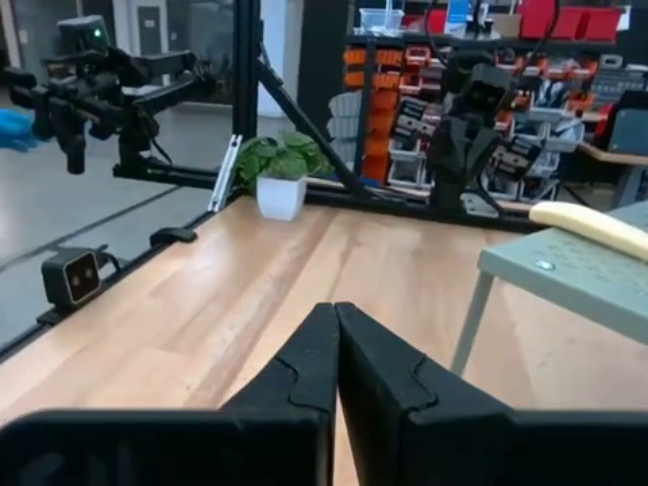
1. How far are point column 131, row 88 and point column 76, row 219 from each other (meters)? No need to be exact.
roughly 2.5 meters
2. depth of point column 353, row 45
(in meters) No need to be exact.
Its depth is about 2.7 meters.
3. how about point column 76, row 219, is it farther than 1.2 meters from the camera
Yep
